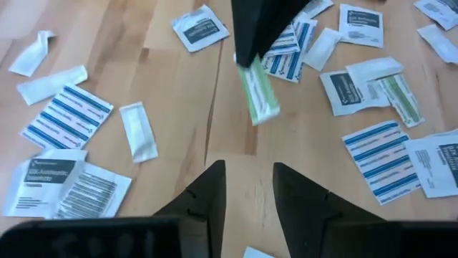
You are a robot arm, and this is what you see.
The white packet at (x=139, y=132) is roughly 2.2 centimetres across.
The distance from the camera to the blue-striped strip at (x=56, y=101) is 22.2 centimetres.
From where the picture was taken, the white packet at (x=139, y=132) is about 21.1 centimetres away.
